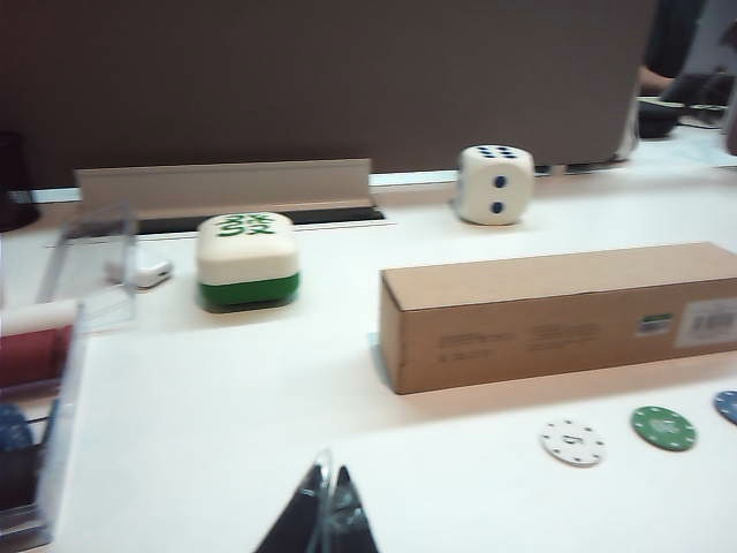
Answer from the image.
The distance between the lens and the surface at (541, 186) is 0.79 m.
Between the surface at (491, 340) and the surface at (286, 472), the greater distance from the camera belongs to the surface at (491, 340).
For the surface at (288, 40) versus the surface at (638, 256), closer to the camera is the surface at (638, 256).
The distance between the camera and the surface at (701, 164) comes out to 0.91 m.
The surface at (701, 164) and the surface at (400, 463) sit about 0.87 m from each other.
